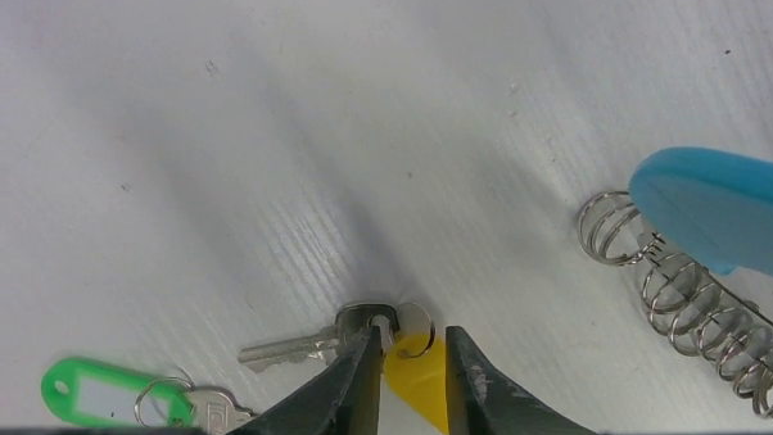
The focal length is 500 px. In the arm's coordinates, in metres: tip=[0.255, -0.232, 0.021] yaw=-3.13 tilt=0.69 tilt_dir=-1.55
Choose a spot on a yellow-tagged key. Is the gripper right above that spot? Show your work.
Yellow-tagged key: pixel (415, 379)
Where the gripper would land: (411, 332)
Offset right in the image ≈ 0.002 m
Offset up in the image ≈ -0.015 m
Image right, in the arm's axes = (cos(yaw), sin(yaw)) = (cos(-3.13), sin(-3.13)) = (-1.000, -0.012)
Image up, in the arm's axes = (-sin(yaw), cos(yaw)) = (0.012, -1.000)
Move = offset right · image right + offset up · image up = 0.002 · (-1.000, -0.012) + (-0.015) · (0.012, -1.000) = (-0.002, 0.015) m
Goal = tip + move = (0.255, -0.232) + (-0.002, 0.015) = (0.253, -0.217) m
Distance to move = √((-0.002)² + 0.015²) = 0.015 m
Lined up (within 0.02 m)? 0.015 < 0.02, so yes
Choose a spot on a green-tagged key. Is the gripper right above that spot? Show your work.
Green-tagged key: pixel (86, 392)
Where the gripper would land: (411, 332)
Offset right in the image ≈ -0.103 m
Offset up in the image ≈ -0.020 m
Image right, in the arm's axes = (cos(yaw), sin(yaw)) = (cos(-3.13), sin(-3.13)) = (-1.000, -0.012)
Image up, in the arm's axes = (-sin(yaw), cos(yaw)) = (0.012, -1.000)
Move = offset right · image right + offset up · image up = -0.103 · (-1.000, -0.012) + (-0.020) · (0.012, -1.000) = (0.103, 0.021) m
Goal = tip + move = (0.255, -0.232) + (0.103, 0.021) = (0.358, -0.211) m
Distance to move = √(0.103² + 0.021²) = 0.105 m
Lined up (within 0.02 m)? 0.105 ≥ 0.02, so no
